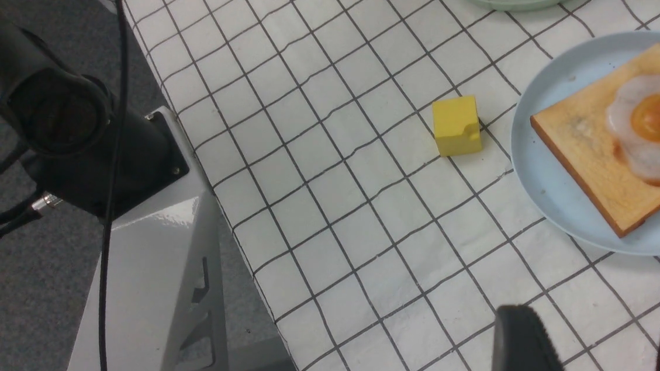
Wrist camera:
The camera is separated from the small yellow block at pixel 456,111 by 42.9 cm.
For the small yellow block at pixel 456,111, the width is 3.5 cm.
